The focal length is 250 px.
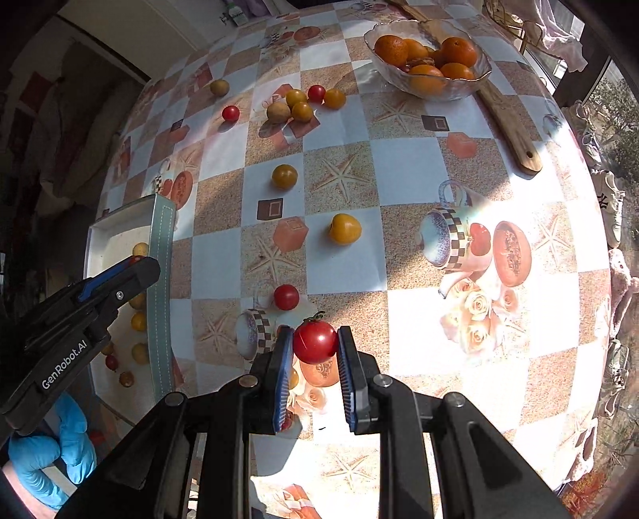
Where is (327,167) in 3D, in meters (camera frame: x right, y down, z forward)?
(0.012, -0.093, 0.204)

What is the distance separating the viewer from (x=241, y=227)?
0.223 metres

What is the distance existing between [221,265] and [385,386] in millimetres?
195

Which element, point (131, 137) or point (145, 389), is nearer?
point (145, 389)

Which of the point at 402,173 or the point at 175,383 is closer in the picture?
the point at 402,173

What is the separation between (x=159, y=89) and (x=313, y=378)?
1.960 ft

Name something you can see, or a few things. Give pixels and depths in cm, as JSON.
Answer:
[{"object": "white tray", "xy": [161, 248], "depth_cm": 23.2}, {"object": "desk", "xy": [407, 168], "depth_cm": 18.3}, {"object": "stemmed red tomato", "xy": [315, 342], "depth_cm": 11.1}]

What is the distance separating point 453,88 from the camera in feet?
0.460

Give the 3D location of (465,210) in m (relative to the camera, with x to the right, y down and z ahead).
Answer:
(0.122, -0.050, 0.166)

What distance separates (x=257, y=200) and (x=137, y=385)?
294 millimetres

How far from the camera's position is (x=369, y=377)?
79 mm

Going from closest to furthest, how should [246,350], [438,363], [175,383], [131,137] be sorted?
[438,363] → [246,350] → [175,383] → [131,137]

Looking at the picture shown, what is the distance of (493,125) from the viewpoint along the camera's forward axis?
16.0cm

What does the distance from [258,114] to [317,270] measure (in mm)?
197

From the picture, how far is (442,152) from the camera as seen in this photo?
0.574ft

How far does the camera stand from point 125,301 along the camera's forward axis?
0.118 m

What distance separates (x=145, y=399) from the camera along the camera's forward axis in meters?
0.243

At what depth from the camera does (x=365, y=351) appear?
0.179 m
